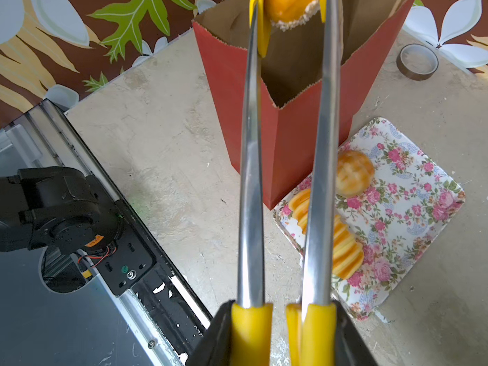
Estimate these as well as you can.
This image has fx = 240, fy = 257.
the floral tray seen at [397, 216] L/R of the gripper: right
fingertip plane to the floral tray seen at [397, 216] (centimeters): 28.4
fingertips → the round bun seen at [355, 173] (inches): 12.9
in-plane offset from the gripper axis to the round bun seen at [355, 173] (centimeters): 12.5 to the right and 7.7 down
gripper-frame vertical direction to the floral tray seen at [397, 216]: down
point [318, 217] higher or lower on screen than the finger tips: higher
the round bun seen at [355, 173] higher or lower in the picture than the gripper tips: higher
